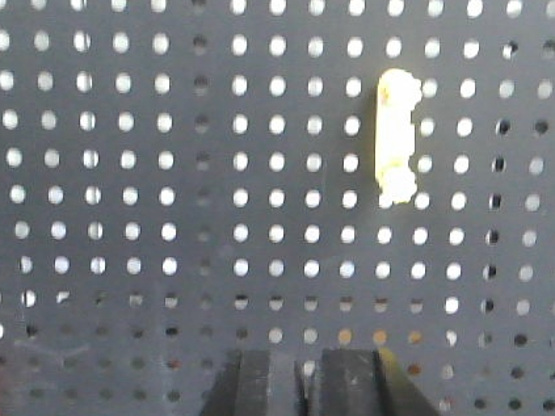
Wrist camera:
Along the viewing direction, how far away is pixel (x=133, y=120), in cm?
approx. 28 centimetres
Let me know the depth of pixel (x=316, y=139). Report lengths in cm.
approx. 28 centimetres
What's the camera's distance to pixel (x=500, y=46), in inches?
approx. 11 inches
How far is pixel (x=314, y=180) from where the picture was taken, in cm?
approx. 28 centimetres
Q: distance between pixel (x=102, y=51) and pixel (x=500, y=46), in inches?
approx. 7 inches
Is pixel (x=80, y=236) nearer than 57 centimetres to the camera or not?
yes
